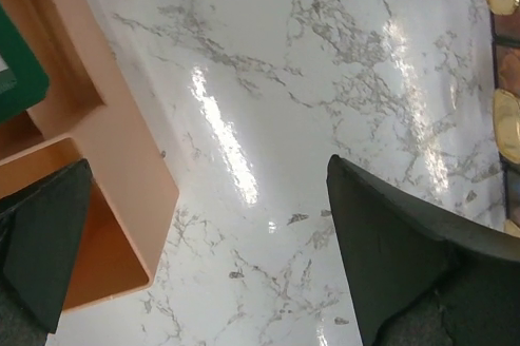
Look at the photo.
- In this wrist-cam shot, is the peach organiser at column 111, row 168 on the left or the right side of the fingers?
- Left
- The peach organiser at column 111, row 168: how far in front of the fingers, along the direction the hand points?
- 27 mm
